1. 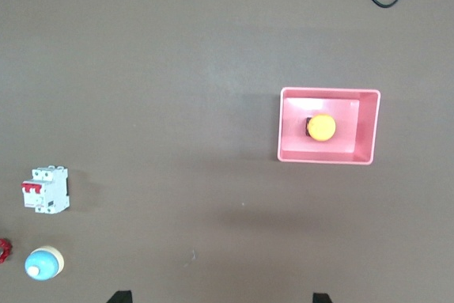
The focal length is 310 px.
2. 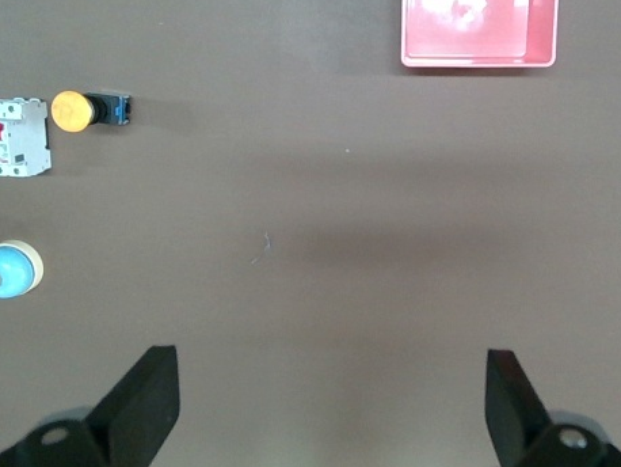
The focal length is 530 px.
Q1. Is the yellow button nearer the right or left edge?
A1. Left.

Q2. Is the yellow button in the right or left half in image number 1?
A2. Right.

